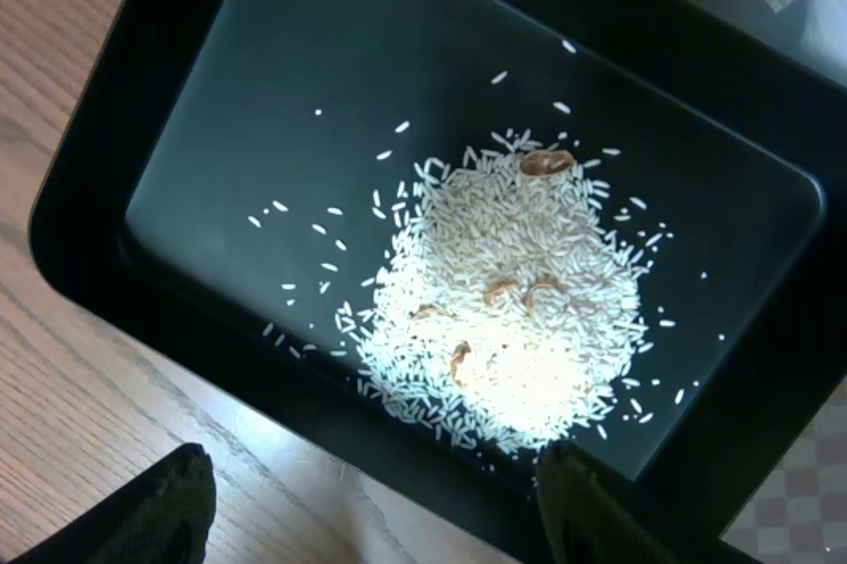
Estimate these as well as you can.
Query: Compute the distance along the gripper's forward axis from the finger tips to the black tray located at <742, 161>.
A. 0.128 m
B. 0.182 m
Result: A
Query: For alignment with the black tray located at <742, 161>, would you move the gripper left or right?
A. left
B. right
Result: B
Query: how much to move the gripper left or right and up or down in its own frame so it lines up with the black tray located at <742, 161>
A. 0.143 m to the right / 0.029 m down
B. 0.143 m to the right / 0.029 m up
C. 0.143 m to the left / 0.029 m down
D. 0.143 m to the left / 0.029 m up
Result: B
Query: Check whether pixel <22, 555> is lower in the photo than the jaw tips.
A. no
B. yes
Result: B
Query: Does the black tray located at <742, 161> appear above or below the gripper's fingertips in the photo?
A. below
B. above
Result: B
